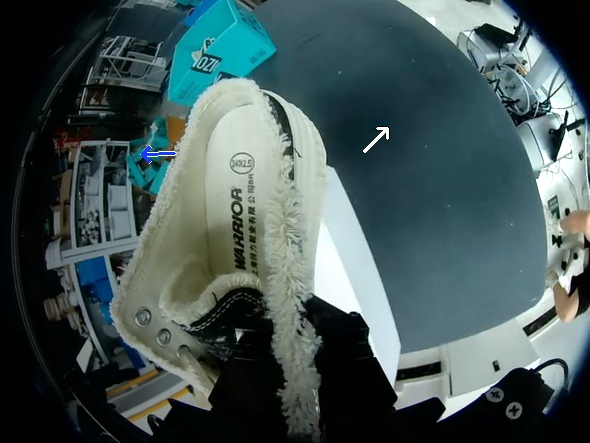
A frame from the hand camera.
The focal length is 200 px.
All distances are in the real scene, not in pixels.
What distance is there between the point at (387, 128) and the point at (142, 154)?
~176.7 cm
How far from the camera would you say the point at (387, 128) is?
~27.5 cm
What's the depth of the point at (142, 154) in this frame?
~114.9 cm
